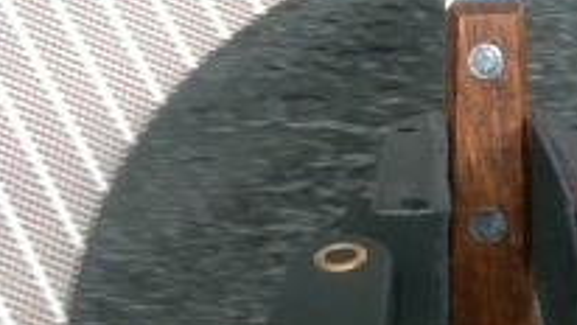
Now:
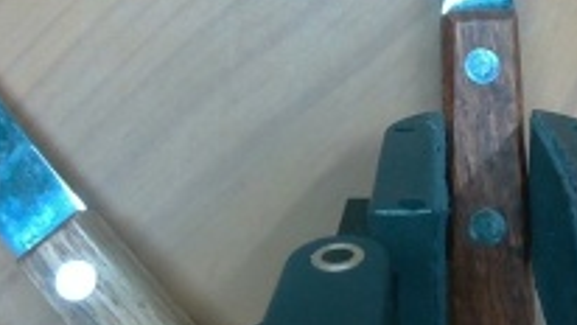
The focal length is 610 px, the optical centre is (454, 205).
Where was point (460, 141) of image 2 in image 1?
moved
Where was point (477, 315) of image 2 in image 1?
moved
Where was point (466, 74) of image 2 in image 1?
moved
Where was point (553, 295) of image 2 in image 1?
on the gripper
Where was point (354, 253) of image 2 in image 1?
on the gripper
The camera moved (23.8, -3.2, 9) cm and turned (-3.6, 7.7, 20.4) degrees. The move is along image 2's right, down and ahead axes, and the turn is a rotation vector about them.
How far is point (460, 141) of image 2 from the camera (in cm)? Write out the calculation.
In image 1: it moved, so can't triangulate
Depth by eye ≈ 11.0 cm
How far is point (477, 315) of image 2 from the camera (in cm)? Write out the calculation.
In image 1: it moved, so can't triangulate
Depth by eye ≈ 10.3 cm
